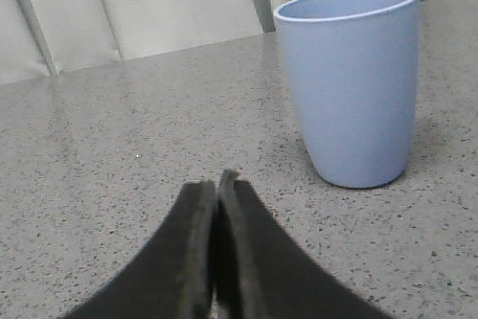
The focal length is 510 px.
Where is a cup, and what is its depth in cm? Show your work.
Location: (347, 40)
Opposite edges: (290, 86), (416, 86)
Span in the image = 416 − 290 = 126 px
Actual span ≈ 6.7 cm
Depth = focal length × actual span ÷ span in the image = 510 × 6.7 ÷ 126 = 27.1 cm
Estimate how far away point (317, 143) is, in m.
0.295
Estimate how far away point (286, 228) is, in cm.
27.5
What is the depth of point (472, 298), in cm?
20.9
